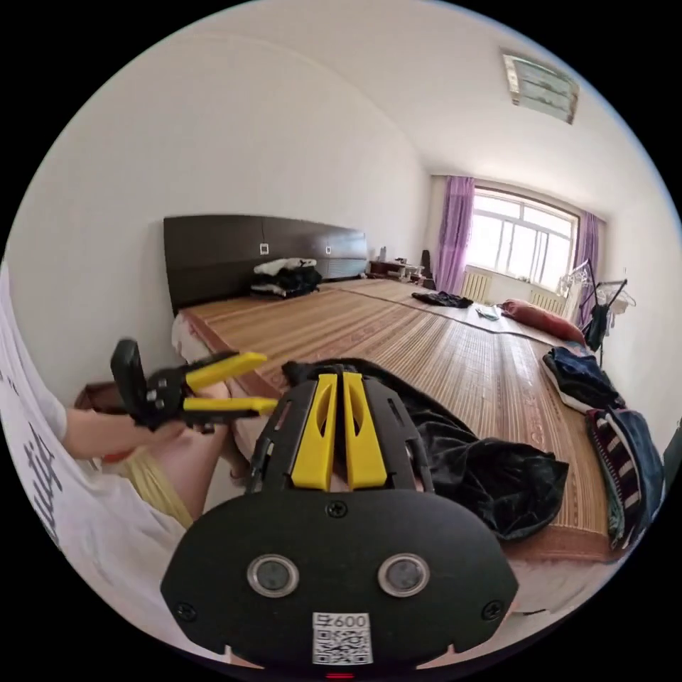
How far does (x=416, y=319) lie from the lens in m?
1.053

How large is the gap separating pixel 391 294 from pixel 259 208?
1.307 metres

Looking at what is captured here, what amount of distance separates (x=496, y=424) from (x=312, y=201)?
217.7 cm

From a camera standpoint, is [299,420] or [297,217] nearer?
[299,420]

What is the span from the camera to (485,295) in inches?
145.77

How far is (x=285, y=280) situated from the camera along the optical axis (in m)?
1.250

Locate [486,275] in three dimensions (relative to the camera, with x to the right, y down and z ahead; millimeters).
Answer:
(3159, -1627, 3563)

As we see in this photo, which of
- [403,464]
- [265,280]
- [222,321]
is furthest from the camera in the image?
[265,280]

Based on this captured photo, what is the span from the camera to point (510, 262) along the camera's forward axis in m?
3.139

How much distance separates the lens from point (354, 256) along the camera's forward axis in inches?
91.75

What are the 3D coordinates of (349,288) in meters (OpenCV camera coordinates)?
(0.051, -0.540, 1.698)

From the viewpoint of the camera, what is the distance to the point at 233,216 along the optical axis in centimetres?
114.3

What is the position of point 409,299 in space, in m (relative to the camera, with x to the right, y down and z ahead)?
(0.524, -0.398, 1.500)

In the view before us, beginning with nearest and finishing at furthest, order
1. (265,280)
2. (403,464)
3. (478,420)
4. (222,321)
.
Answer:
(403,464)
(478,420)
(222,321)
(265,280)

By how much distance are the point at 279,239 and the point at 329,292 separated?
2.190 ft

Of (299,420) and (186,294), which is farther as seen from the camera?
(186,294)

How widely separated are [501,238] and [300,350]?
4930mm

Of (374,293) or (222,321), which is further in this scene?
(374,293)

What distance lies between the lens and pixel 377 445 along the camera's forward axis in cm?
7.0

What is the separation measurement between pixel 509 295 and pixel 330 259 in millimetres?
3959

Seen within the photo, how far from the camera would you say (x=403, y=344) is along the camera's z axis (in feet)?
2.505

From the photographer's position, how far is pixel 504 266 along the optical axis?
324.7 cm

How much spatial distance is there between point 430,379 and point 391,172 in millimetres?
3313
